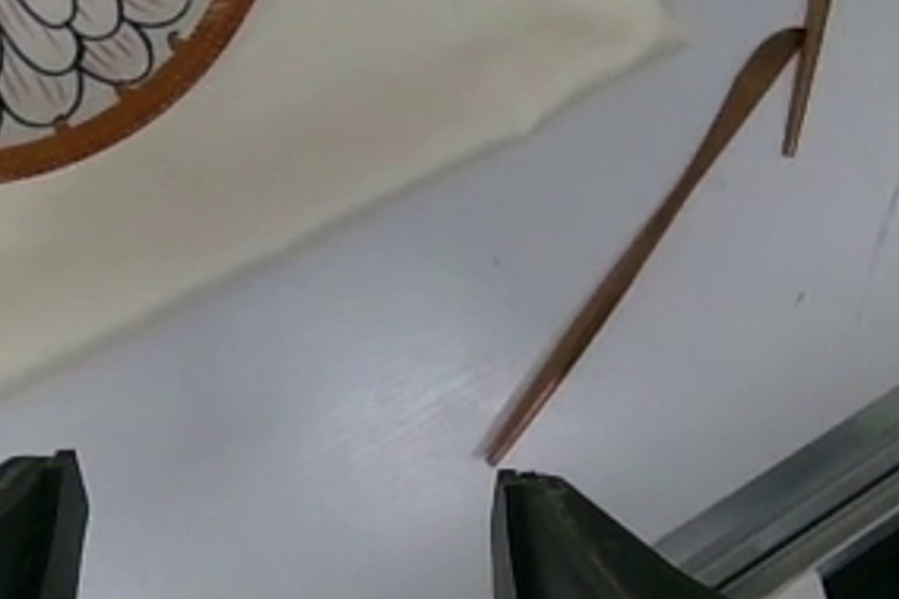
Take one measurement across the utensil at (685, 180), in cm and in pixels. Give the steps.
Physical size ≈ 20.6 cm
Endpoints: (488, 462), (792, 29)
Apparent size = √((792 - 488)² + (462 - 29)²) = 529 px
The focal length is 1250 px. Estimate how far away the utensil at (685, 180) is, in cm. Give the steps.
Depth = focal length · physical size / apparent size = 1250 · 20.6 / 529 = 48.7 cm
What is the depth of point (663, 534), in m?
0.499
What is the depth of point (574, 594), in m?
0.110
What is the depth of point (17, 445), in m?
0.398
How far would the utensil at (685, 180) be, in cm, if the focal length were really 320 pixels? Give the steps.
Depth = focal length · physical size / apparent size = 320 · 20.6 / 529 = 12.5 cm
